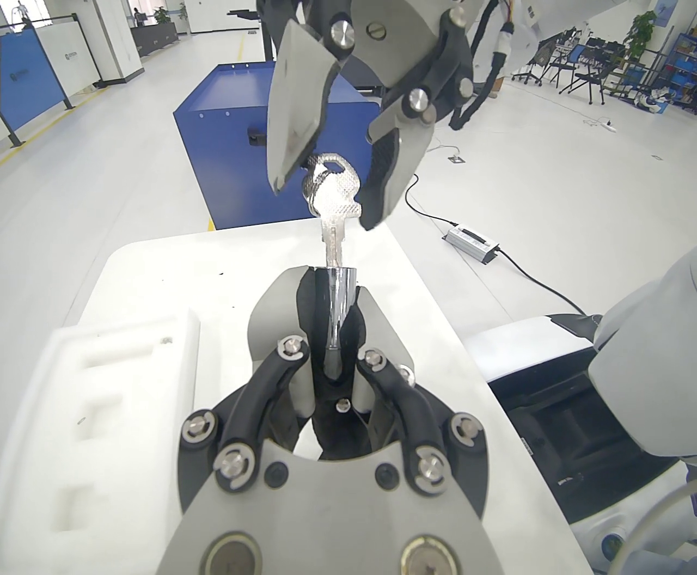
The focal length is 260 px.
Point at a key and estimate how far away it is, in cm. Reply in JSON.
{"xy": [330, 192], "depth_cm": 11.3}
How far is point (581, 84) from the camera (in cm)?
412.3
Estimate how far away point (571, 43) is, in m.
3.81
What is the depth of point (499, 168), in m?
2.21
